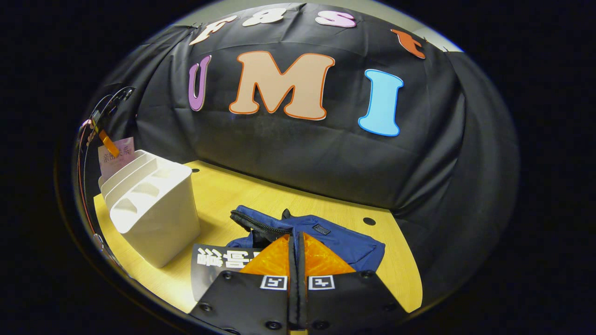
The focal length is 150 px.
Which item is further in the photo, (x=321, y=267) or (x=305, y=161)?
(x=305, y=161)

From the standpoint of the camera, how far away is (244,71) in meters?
0.460

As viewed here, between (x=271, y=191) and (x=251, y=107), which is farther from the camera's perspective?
(x=271, y=191)

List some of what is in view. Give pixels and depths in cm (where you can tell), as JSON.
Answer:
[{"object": "bookshelf", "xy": [153, 218]}, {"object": "black book", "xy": [216, 260]}, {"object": "blue schoolbag", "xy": [340, 242]}, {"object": "yellow wooden table", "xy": [242, 195], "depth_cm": 56.8}]

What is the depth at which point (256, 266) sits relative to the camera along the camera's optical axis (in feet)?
0.253

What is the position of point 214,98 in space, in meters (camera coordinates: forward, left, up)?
(0.545, 0.401, 0.399)

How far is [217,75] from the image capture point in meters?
0.474

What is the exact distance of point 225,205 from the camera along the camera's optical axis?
0.477 m

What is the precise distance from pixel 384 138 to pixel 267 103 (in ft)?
1.647

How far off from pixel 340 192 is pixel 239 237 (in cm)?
49.0

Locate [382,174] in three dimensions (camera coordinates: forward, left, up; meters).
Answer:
(0.575, -0.372, -0.011)

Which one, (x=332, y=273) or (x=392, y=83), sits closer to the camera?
(x=332, y=273)

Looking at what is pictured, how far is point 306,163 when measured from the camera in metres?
0.638

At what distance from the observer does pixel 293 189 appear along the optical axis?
724mm

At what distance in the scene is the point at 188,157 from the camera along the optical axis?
2.500 feet

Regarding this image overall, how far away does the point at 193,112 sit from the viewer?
1.955ft

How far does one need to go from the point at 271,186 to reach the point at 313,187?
0.197 metres

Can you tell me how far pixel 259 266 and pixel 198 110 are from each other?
0.825 metres
